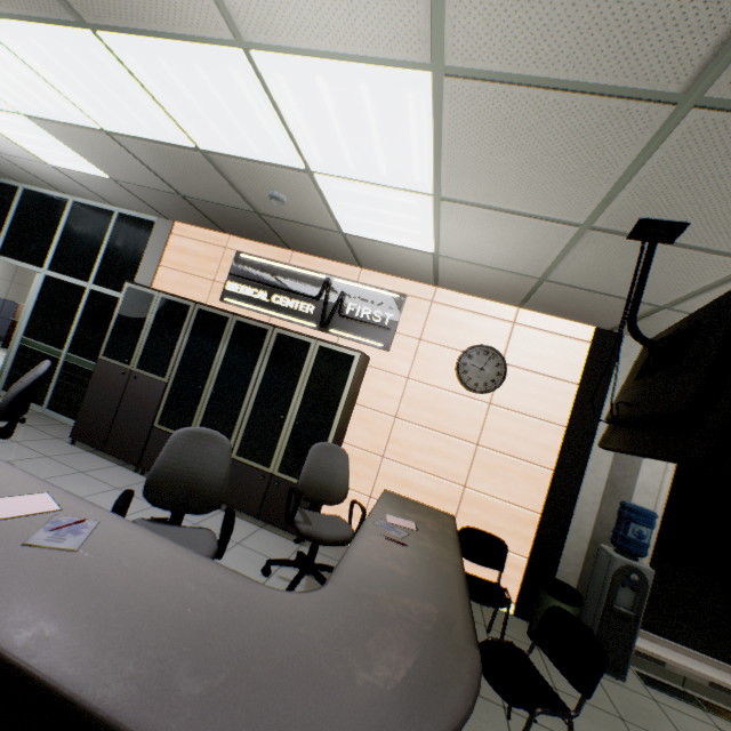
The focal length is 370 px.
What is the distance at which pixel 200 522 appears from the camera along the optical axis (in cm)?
377

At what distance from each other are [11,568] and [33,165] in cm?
572

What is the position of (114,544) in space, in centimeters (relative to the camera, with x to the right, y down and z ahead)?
(-119, 85, 174)

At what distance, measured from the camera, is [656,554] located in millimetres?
3957

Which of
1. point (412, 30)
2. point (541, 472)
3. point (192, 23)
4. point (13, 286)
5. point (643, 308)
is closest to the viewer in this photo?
point (412, 30)

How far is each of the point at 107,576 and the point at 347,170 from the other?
2701 millimetres

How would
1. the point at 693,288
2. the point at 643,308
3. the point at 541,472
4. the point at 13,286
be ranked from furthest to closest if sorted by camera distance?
the point at 13,286 > the point at 541,472 > the point at 643,308 > the point at 693,288

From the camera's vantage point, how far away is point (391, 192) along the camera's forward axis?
2725 millimetres

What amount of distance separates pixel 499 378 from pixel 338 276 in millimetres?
2386

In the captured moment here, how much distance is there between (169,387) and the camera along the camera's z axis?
446cm

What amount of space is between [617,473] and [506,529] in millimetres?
1331

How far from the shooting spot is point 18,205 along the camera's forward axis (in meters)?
6.02

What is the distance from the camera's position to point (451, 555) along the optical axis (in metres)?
2.94

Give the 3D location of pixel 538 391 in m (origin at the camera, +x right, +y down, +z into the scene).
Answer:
(1.98, 0.29, 4.19)

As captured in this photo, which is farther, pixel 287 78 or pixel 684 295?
pixel 684 295

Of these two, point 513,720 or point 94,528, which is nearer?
point 94,528

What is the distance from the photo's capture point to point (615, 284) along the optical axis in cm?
303

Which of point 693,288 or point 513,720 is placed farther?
point 693,288

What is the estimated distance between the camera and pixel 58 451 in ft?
14.3

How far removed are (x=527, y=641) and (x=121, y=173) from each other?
6.48 metres

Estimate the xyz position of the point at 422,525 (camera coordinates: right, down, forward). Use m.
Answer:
(0.53, 1.50, 3.43)

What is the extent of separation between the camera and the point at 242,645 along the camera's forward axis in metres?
1.39

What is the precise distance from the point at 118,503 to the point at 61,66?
293cm
